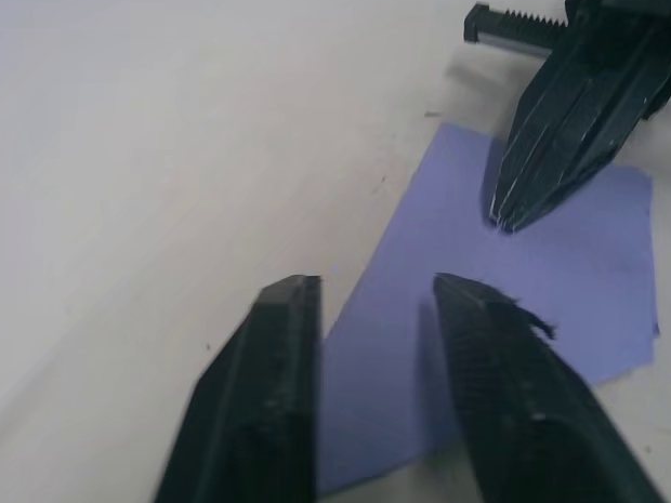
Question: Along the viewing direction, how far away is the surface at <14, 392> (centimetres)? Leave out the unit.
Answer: 10.9

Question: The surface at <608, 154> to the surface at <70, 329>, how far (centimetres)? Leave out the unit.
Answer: 15.7

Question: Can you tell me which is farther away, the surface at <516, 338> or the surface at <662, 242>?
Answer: surface at <662, 242>

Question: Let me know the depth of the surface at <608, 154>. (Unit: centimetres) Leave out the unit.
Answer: 11.6

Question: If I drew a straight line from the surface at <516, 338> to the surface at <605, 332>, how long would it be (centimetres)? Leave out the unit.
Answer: 5.5

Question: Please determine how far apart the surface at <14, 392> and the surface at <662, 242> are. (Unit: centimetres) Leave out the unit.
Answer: 18.1

